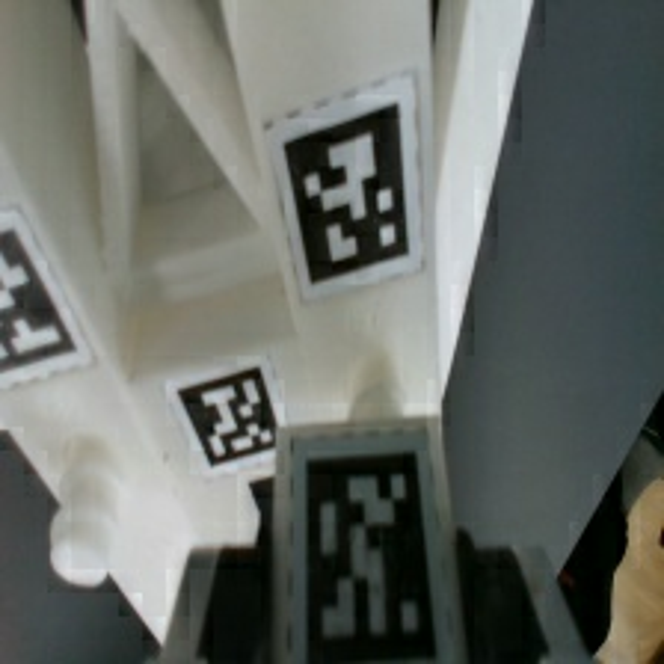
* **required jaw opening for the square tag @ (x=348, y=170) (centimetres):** 2.6
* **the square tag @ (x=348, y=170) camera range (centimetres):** 8.8
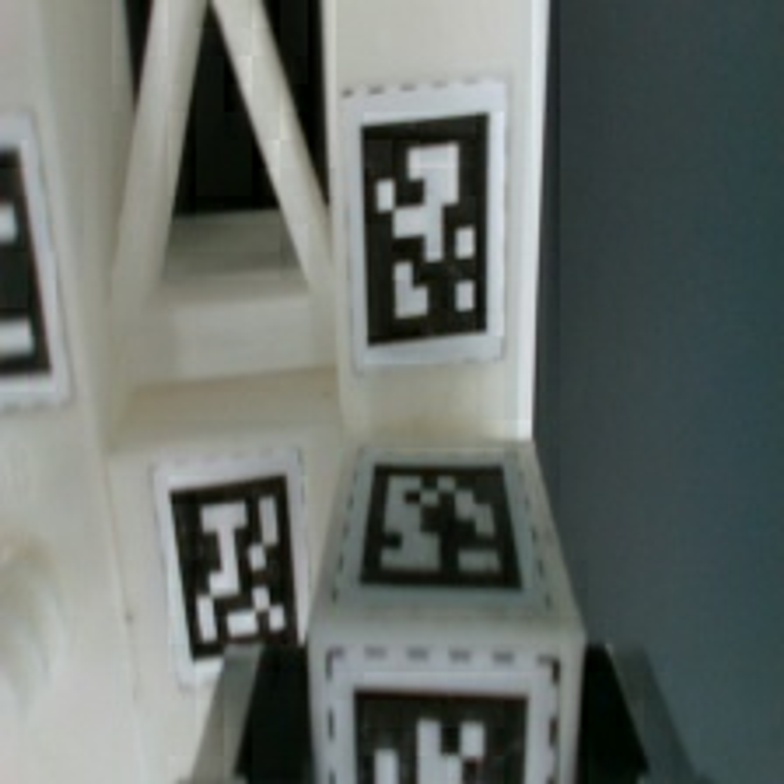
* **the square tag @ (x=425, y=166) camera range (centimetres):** 8.8
